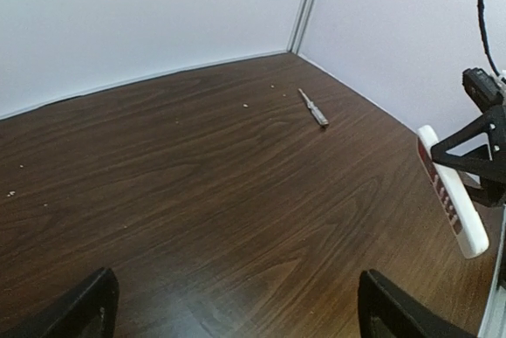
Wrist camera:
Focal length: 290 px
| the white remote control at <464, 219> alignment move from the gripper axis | right 19.0 cm, down 5.2 cm |
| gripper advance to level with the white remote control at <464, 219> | 8.0 cm |
